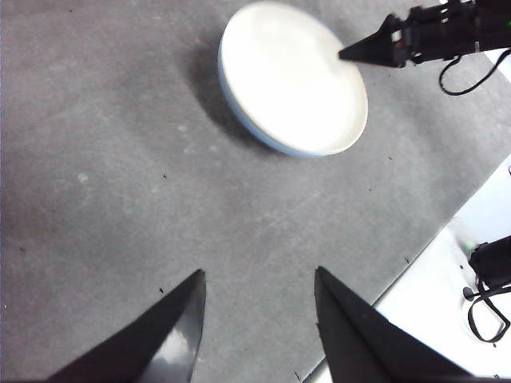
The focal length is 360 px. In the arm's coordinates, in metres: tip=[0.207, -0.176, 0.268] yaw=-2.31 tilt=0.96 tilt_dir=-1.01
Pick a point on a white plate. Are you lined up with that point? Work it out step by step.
White plate: pixel (292, 76)
Spot straight below the gripper: (166, 365)
Gap right in the image ~ 0.113 m
Gap up in the image ~ 0.345 m
Image right, in the arm's axes = (cos(yaw), sin(yaw)) = (cos(-2.31), sin(-2.31)) = (-0.674, -0.739)
Image up, in the arm's axes = (-sin(yaw), cos(yaw)) = (0.739, -0.674)
Move = gap right * image right + gap up * image up = 0.113 * (-0.674, -0.739) + 0.345 * (0.739, -0.674) = (0.179, -0.316) m
Target = tip + move = (0.207, -0.176) + (0.179, -0.316) = (0.386, -0.492) m
Distance to move = sqrt(0.179**2 + (-0.316)**2) = 0.363 m
Lined up (within 0.02 m)? 0.363 >= 0.02, so no
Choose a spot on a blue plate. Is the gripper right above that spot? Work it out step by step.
Blue plate: pixel (265, 140)
Spot straight below the gripper: (166, 365)
Gap right in the image ~ 0.077 m
Gap up in the image ~ 0.237 m
Image right, in the arm's axes = (cos(yaw), sin(yaw)) = (cos(-2.31), sin(-2.31)) = (-0.674, -0.739)
Image up, in the arm's axes = (-sin(yaw), cos(yaw)) = (0.739, -0.674)
Move = gap right * image right + gap up * image up = 0.077 * (-0.674, -0.739) + 0.237 * (0.739, -0.674) = (0.123, -0.217) m
Target = tip + move = (0.207, -0.176) + (0.123, -0.217) = (0.330, -0.393) m
Distance to move = sqrt(0.123**2 + (-0.217)**2) = 0.249 m
Lined up (within 0.02 m)? 0.249 >= 0.02, so no
